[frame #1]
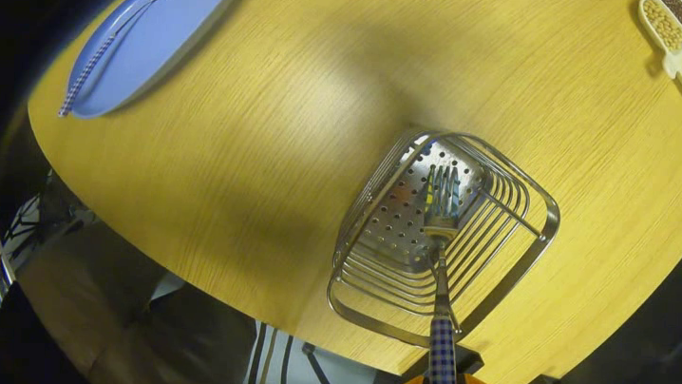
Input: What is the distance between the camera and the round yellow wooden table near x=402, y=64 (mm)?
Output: 202
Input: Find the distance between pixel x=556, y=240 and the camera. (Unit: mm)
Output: 217
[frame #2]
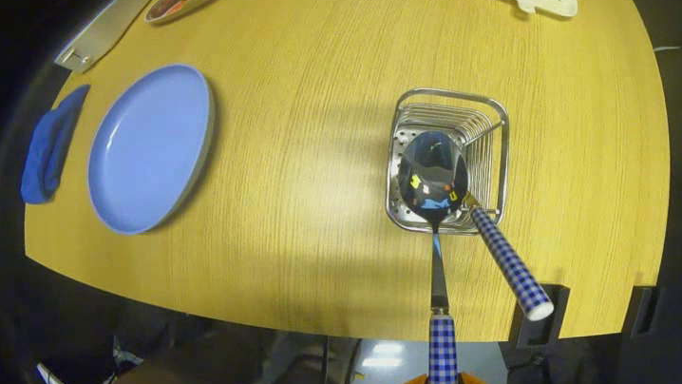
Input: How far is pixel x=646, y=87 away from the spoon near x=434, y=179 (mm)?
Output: 409
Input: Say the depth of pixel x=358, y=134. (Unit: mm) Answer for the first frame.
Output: 217
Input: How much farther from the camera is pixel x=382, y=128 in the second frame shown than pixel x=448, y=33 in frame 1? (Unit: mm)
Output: 108
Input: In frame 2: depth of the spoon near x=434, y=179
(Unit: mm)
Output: 161
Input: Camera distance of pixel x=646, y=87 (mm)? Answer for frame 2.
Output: 259
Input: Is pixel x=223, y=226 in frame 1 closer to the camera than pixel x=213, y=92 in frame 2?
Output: Yes
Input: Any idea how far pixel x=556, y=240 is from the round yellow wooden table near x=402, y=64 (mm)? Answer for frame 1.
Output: 209
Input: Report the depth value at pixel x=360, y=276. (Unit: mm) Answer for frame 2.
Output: 287
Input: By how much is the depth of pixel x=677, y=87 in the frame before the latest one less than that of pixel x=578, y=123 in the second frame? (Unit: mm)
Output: 111
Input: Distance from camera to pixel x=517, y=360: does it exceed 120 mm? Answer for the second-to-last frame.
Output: Yes
